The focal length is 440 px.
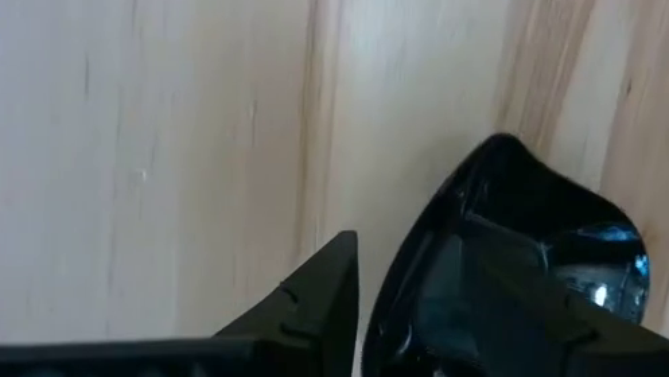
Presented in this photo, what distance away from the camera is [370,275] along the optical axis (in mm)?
135

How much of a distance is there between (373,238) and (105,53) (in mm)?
86

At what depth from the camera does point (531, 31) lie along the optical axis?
0.403ft

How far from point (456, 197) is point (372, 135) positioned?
0.098 ft

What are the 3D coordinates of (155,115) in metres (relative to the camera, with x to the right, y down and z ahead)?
(-0.046, -0.019, 0.116)

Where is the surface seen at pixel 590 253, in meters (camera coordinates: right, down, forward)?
(0.073, 0.019, 0.118)

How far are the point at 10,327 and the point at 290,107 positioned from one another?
95 millimetres

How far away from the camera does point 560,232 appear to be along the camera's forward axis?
0.389 ft

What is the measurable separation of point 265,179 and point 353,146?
0.086 ft

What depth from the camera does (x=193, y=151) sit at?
0.120 meters

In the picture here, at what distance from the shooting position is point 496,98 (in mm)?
126

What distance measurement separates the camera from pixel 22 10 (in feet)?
0.352

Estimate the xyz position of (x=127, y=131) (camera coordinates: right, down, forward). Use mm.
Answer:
(-53, -15, 116)

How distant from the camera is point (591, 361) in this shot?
53mm

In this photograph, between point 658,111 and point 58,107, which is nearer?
point 58,107

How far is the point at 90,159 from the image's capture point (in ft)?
0.383

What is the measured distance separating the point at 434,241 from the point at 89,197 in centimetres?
9.2

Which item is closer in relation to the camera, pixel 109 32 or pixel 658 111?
pixel 109 32

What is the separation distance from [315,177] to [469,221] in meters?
0.045

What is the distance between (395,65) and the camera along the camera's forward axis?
0.395 ft
